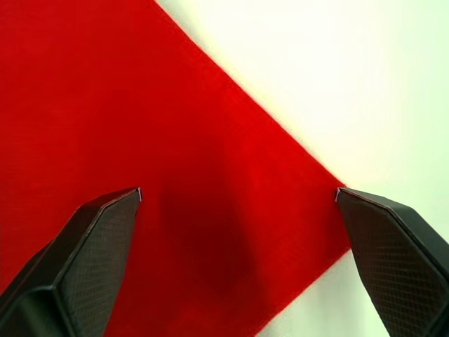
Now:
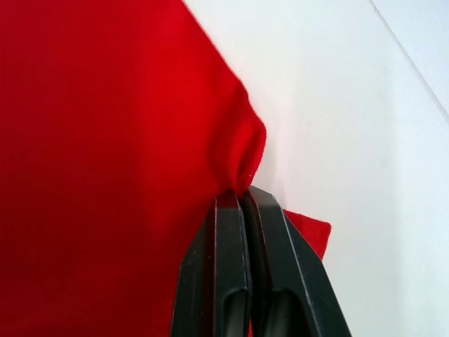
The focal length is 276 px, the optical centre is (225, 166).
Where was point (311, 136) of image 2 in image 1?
[374, 51]
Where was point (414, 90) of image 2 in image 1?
out of view
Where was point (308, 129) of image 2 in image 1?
[368, 45]
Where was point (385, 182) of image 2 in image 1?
out of view
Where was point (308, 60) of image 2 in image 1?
out of view
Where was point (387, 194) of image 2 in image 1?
out of view
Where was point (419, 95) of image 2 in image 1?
out of view
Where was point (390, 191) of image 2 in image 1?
out of view
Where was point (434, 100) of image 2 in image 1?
out of view
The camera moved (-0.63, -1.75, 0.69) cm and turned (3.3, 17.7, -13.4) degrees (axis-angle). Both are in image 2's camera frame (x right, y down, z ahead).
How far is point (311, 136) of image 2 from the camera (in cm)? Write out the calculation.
Match in image 1: (374, 51)
Lens distortion: small
With the camera's turn undone = (374, 51) rotated by (-3.3, -17.7, 13.4) degrees = (293, 104)
Shift in y = 104 - 136 = -32 px
Pixels from centre = 104 - 166 = -62 px
Depth = (focal length × move down - pixels from centre × move ahead) / shift = (276 × (-1.75) - (-62) × 0.69) / (-32) = (-483 - (-42.78)) / (-32) = -440.22 / (-32) = 13.8 cm
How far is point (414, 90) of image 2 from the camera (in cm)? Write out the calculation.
Match in image 1: out of view, so can't triangulate
Estimated depth ≈ 17.4 cm
